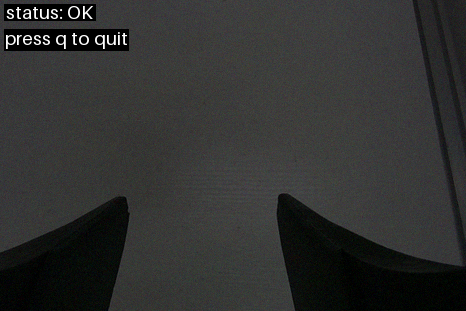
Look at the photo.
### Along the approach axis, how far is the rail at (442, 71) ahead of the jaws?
approximately 27.2 centimetres

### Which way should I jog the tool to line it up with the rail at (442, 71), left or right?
right

